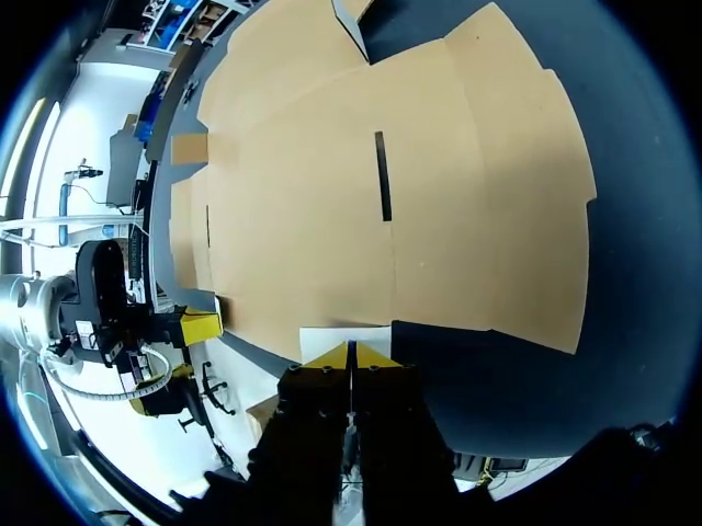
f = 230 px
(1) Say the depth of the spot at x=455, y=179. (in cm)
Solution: 8.5cm
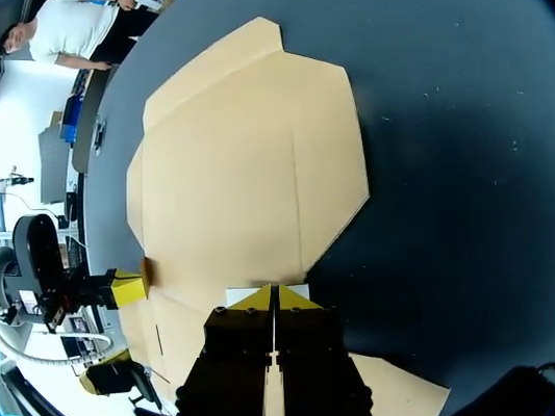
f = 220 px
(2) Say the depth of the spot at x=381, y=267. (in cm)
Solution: 8.6cm
